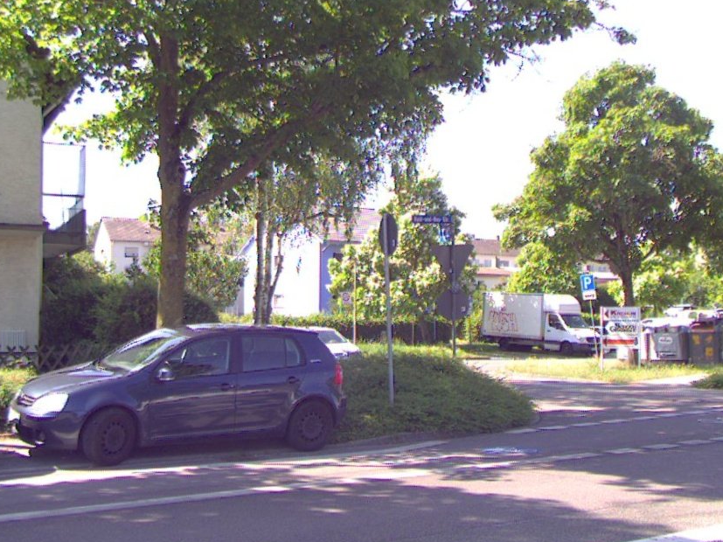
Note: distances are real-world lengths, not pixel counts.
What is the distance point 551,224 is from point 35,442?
20676 millimetres

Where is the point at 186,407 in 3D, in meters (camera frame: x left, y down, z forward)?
(2.02, 1.52, 9.74)

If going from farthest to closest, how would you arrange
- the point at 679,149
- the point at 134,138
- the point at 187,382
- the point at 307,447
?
the point at 679,149
the point at 134,138
the point at 307,447
the point at 187,382

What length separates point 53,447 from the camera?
376 inches

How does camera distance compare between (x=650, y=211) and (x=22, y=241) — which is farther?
(x=650, y=211)

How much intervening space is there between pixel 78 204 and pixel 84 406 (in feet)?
36.8

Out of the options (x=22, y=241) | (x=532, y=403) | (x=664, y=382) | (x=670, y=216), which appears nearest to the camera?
(x=532, y=403)

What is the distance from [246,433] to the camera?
10846 mm

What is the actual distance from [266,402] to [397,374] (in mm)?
3733

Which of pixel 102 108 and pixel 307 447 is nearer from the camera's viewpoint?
pixel 307 447

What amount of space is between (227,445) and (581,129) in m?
22.7

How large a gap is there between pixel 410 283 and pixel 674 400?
31325mm

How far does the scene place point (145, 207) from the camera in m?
14.2

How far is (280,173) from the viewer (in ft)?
64.2

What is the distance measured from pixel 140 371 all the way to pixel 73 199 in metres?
11.0

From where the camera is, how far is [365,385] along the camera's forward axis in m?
13.1

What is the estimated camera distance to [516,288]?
157 ft

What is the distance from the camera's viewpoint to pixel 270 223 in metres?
21.8

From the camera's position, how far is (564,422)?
41.9 ft

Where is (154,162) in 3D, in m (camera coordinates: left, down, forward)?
(3.19, -1.61, 13.02)

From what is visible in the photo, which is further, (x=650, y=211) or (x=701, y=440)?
(x=650, y=211)

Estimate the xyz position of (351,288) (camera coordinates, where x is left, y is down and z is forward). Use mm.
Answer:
(613, 956, 46260)

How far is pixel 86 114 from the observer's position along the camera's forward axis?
1494 centimetres
